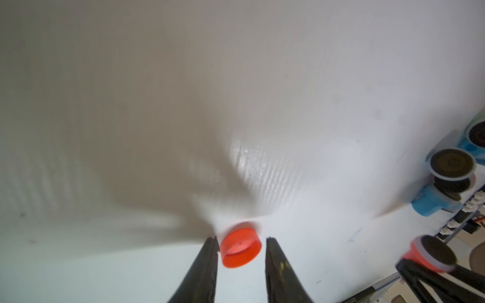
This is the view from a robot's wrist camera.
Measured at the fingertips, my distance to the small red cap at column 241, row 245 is 0.7 centimeters.
